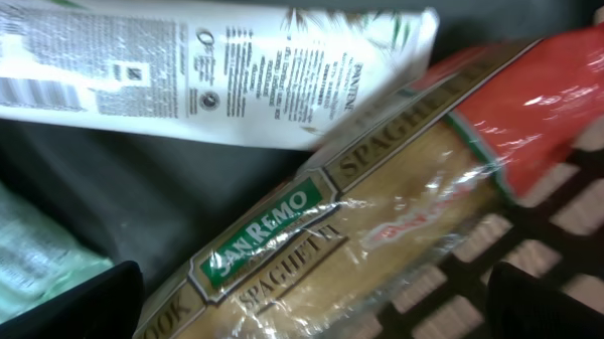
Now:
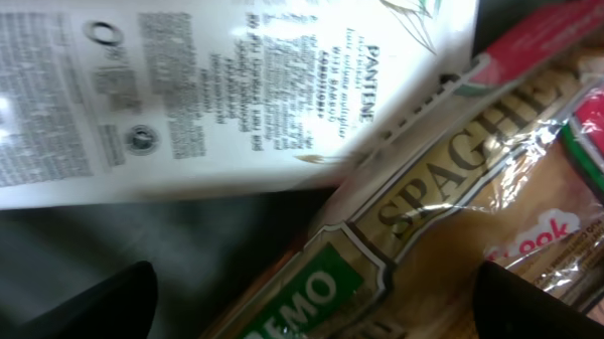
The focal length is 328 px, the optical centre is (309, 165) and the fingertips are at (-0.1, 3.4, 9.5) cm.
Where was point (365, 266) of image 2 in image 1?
[325, 191]
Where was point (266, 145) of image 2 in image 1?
[282, 116]
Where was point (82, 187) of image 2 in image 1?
[170, 124]
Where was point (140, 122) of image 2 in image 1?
[211, 90]
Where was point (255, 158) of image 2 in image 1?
[274, 123]
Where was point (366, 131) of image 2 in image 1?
[345, 117]
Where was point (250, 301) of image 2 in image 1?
[255, 209]
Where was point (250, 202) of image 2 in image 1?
[262, 154]
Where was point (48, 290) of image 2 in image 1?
[119, 196]
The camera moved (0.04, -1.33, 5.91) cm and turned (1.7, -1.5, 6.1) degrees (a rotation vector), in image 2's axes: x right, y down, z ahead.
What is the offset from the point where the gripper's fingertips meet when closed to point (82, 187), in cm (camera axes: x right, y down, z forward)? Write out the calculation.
In image 1: (170, 124)
Lens distortion: small
Corrected for the turn = (170, 124) rotated by (-1.7, 1.5, -6.1) degrees = (177, 149)
Shift in x = 177 - 82 = 95 px
Pixels from centre = 177 - 309 = -132 px
Depth = (focal length × move right - pixels from centre × move ahead) / shift = (328 × 0.04 - (-132) × 5.91) / 95 = (13.12 - (-780.12)) / 95 = 793.24 / 95 = 8.3 cm
Right of the camera = (x - centre x) × depth / focal length = (82 - 309) × 8.3 / 328 = -5.7 cm
Down from the camera = (y - centre y) × depth / focal length = (187 - 165) × 8.3 / 328 = 0.6 cm
From the fingertips = (right, down, depth) - fingertips = (-5.7, 0.6, 8.3) - (-0.1, 3.4, 9.5) = (-5.6, -2.8, -1.2) cm
Is that point where the fingertips would close? no
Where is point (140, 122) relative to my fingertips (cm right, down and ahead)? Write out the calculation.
In image 1: (211, 90)
Lens distortion: small
Corrected for the turn = (211, 90) rotated by (-1.7, 1.5, -6.1) degrees = (214, 111)
Shift in x = 214 - 140 = 74 px
Pixels from centre = 214 - 309 = -95 px
Depth = (focal length × move right - pixels from centre × move ahead) / shift = (328 × 0.04 - (-95) × 5.91) / 74 = (13.12 - (-561.45)) / 74 = 574.57 / 74 = 7.8 cm
Right of the camera = (x - centre x) × depth / focal length = (140 - 309) × 7.8 / 328 = -4.0 cm
Down from the camera = (y - centre y) × depth / focal length = (122 - 165) × 7.8 / 328 = -1.0 cm
From the fingertips = (right, down, depth) - fingertips = (-4.0, -1.0, 7.8) - (-0.1, 3.4, 9.5) = (-3.9, -4.4, -1.7) cm
Is that point where the fingertips would close? no
